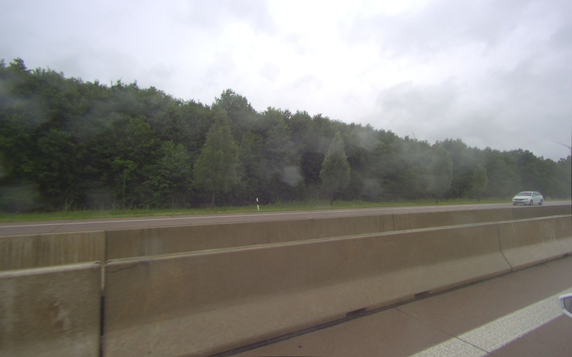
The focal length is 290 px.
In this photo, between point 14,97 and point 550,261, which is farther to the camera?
point 14,97

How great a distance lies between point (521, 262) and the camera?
5.32 metres

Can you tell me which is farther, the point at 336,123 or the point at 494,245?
the point at 336,123

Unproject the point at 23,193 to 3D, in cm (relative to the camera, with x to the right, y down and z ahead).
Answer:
(-2742, 125, 3041)

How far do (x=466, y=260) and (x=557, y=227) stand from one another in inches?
151

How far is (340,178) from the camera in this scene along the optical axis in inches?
1579

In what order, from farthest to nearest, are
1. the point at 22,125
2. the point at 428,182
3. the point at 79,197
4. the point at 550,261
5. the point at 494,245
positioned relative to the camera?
the point at 428,182 → the point at 79,197 → the point at 22,125 → the point at 550,261 → the point at 494,245

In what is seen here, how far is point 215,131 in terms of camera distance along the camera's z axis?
31722 millimetres

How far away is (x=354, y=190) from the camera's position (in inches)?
2180

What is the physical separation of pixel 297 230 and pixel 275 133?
43498mm

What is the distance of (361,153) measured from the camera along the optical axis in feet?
181

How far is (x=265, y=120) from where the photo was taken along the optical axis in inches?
2049

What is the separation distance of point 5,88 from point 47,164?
31.1 feet

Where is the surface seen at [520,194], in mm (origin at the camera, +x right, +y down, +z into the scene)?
(26315, 1524, 33197)

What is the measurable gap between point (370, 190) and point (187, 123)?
117 ft

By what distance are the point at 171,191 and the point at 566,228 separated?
38.3 meters

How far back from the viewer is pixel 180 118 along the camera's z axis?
140ft

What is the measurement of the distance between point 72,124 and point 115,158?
6371 mm

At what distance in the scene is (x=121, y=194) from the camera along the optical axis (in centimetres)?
3629

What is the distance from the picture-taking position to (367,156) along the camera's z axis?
2173 inches

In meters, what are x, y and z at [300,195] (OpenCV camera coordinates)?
(2.00, 2.34, 49.31)

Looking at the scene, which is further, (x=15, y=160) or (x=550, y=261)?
(x=15, y=160)

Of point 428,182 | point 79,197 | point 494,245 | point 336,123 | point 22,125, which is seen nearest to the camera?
point 494,245
